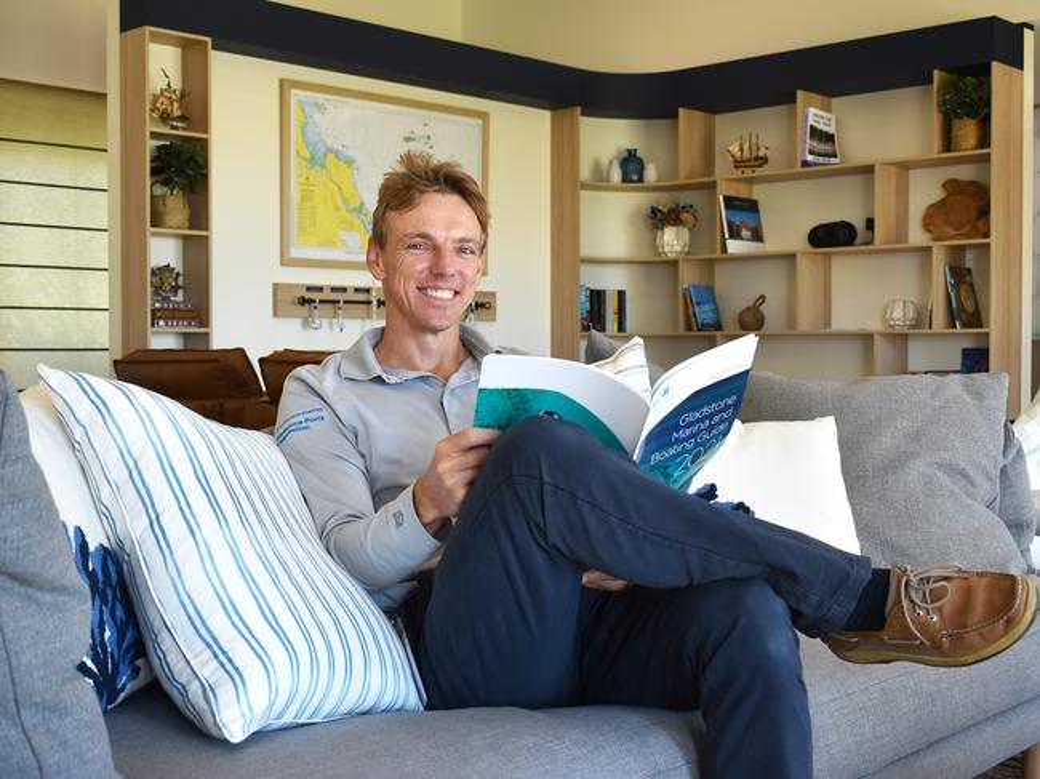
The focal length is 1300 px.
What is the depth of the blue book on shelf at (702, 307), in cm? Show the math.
Endpoints: (698, 283), (707, 331)
True size ≈ 27.7 cm
Size in pixels = √((707 - 698)² + (331 - 283)²) = 49 px
Depth = focal length × true size / size in pixels = 1300 × 27.7 / 49 = 734.9 cm
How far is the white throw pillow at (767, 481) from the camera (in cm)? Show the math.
Endpoints: (691, 484), (861, 551)
True size ≈ 33.7 cm
Size in pixels = √((861 - 691)² + (551 - 484)²) = 183 px
Depth = focal length × true size / size in pixels = 1300 × 33.7 / 183 = 239.4 cm
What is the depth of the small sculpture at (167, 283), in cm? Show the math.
Endpoints: (166, 263), (166, 303)
True size ≈ 18.8 cm
Size in pixels = 303 - 263 = 40 px
Depth = focal length × true size / size in pixels = 1300 × 18.8 / 40 = 611.0 cm
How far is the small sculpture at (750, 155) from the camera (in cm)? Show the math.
Endpoints: (726, 152), (769, 152)
True size ≈ 23.4 cm
Size in pixels = 769 - 726 = 43 px
Depth = focal length × true size / size in pixels = 1300 × 23.4 / 43 = 707.4 cm
